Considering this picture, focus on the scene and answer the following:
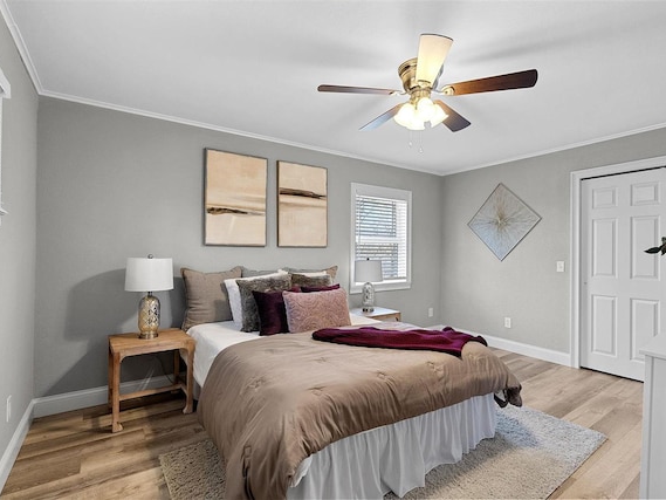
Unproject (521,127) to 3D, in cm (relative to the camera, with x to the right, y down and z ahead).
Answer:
(179, -117, 336)

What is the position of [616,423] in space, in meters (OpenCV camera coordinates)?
(2.13, 1.30, 2.63)

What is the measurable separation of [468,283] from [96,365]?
172 inches

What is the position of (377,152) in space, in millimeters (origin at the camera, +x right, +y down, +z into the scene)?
(550, -1183, 4390)

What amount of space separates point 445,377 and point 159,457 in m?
1.83

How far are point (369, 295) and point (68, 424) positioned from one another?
9.65 feet

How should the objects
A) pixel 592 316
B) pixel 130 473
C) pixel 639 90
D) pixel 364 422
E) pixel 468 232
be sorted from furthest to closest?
pixel 468 232 → pixel 592 316 → pixel 639 90 → pixel 130 473 → pixel 364 422

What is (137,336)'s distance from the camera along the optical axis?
2972mm

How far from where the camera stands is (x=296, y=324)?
9.56 feet

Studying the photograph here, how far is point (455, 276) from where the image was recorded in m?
5.21

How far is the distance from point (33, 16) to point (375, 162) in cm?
346

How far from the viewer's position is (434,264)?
536 centimetres

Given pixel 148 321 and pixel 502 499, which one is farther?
pixel 148 321

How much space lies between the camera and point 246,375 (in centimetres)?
204

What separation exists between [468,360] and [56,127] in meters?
3.50

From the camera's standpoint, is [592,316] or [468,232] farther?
[468,232]

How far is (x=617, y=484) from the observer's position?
6.38ft

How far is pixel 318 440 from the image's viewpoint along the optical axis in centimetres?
157

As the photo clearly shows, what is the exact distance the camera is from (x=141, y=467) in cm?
221

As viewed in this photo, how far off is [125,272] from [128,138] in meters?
1.15

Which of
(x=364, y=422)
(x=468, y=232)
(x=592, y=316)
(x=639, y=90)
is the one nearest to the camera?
(x=364, y=422)

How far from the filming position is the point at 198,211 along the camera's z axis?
11.5ft

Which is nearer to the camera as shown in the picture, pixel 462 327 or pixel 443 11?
pixel 443 11
